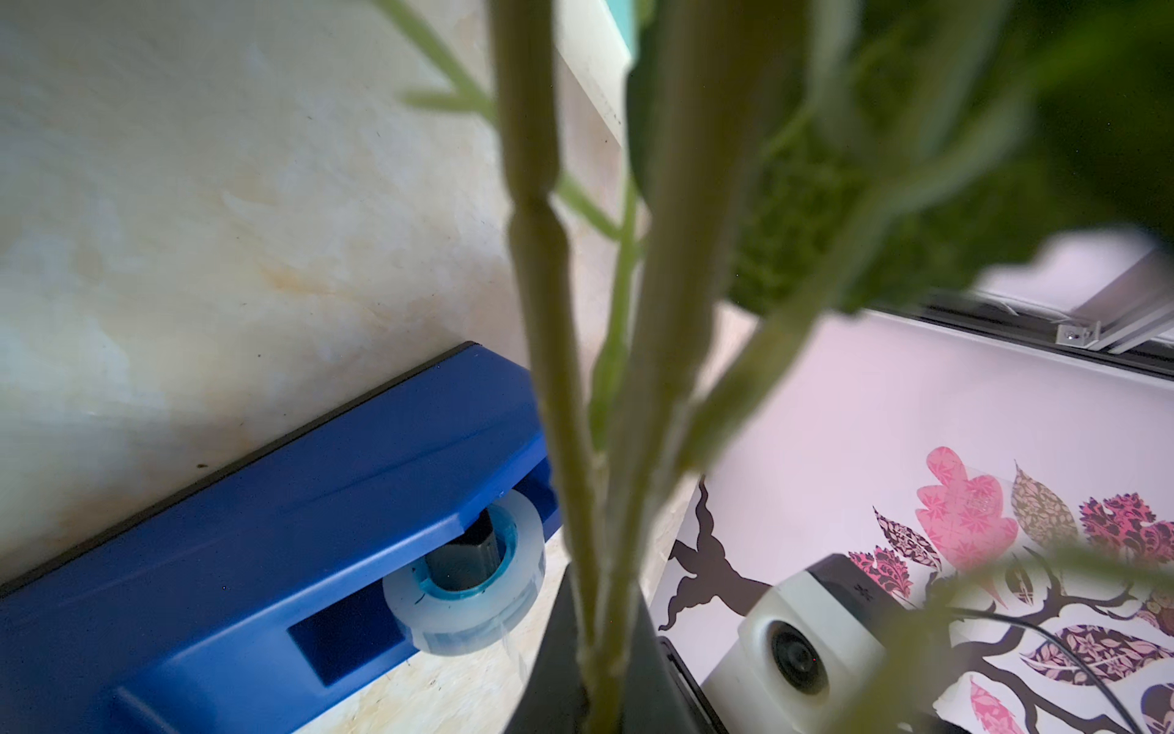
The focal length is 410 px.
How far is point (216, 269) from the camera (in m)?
0.109
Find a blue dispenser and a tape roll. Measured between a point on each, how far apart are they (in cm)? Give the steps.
Blue dispenser: pixel (214, 620), depth: about 9.0 cm
Tape roll: pixel (450, 622), depth: about 11.7 cm
Gap in the image plane: about 4.6 cm
Depth gap = 11.7 - 9.0 = 2.7 cm
Total distance = sqrt(gap in the image plane^2 + depth gap^2) = sqrt(4.6^2 + 2.7^2) = 5.3 cm
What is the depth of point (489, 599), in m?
0.121
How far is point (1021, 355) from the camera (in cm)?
59.8
